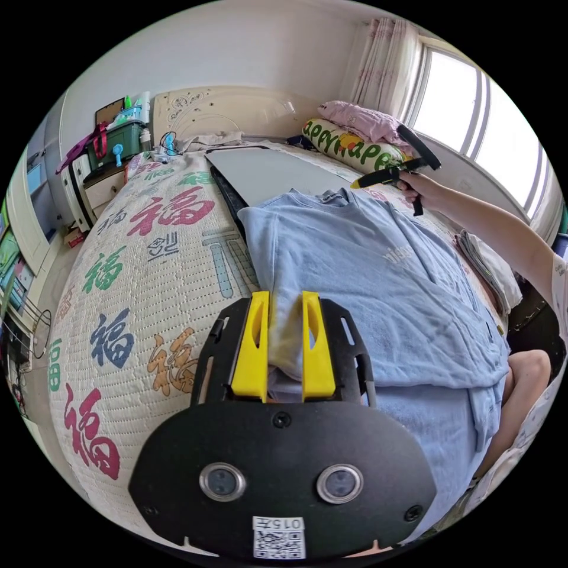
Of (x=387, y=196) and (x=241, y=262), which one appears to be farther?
(x=387, y=196)

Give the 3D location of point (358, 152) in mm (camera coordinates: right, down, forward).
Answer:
(615, -1192, 1074)

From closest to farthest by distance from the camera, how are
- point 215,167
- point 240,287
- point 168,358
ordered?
point 168,358, point 240,287, point 215,167

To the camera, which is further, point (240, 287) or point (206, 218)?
point (206, 218)

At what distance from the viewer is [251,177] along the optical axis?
1.723ft

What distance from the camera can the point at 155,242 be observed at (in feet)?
0.92

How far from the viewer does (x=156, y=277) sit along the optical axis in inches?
9.03

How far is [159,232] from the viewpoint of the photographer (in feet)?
1.00

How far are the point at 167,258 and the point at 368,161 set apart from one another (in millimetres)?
1561

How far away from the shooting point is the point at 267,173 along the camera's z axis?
0.58 metres

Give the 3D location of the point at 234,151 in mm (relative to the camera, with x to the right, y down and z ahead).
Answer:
(-395, -1009, 926)

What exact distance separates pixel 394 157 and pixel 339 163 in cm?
51.6

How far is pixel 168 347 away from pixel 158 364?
2.7 cm

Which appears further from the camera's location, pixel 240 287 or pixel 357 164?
pixel 357 164

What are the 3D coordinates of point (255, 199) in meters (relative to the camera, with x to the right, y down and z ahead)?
(-0.086, -0.242, 0.403)

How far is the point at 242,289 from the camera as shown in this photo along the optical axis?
241 mm

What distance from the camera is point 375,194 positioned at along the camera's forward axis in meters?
0.73

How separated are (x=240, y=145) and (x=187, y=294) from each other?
171.2 centimetres

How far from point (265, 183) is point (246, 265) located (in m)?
0.39

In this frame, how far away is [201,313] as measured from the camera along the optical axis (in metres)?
0.21

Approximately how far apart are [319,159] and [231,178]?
1086 mm

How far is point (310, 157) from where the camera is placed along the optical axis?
1.13 metres

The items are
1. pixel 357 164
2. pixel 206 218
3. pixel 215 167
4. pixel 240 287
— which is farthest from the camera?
pixel 357 164
